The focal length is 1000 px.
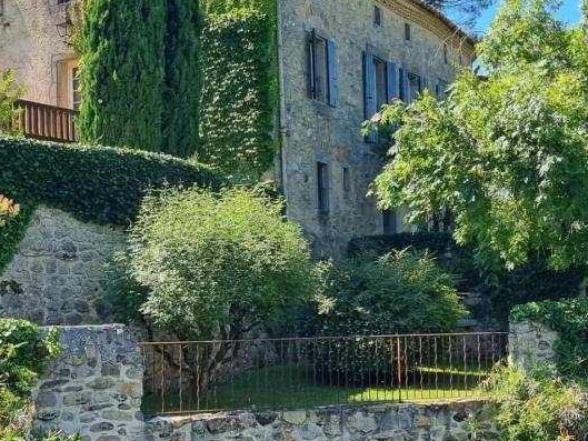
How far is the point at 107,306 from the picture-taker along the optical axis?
48.2 feet

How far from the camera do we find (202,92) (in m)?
19.7

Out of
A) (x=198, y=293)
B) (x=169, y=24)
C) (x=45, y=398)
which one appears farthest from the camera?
(x=169, y=24)

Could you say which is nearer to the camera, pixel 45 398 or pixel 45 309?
pixel 45 398

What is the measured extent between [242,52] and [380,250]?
5.38m

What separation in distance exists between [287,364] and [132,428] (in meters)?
4.43

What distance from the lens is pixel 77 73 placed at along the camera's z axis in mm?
19157

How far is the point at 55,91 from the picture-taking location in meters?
21.2

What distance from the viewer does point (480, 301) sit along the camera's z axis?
20.0 m

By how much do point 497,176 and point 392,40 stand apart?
12.0m

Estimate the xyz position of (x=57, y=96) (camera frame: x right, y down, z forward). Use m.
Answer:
(-5.06, -2.67, 21.19)

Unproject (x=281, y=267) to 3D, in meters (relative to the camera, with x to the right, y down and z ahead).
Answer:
(-0.17, 0.63, 13.61)

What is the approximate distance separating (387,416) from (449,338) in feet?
6.61

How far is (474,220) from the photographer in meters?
14.7

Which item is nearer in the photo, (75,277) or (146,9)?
(75,277)

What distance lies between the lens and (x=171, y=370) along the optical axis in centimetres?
1460

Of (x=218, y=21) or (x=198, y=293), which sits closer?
(x=198, y=293)

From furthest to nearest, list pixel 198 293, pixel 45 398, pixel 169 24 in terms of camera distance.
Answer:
pixel 169 24, pixel 198 293, pixel 45 398

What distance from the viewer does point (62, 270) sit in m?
14.3

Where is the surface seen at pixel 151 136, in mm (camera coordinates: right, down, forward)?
(-2516, -1495, 17631)

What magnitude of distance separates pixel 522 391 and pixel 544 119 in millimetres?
3614

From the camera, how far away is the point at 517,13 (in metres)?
15.9

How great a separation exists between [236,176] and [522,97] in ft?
22.0
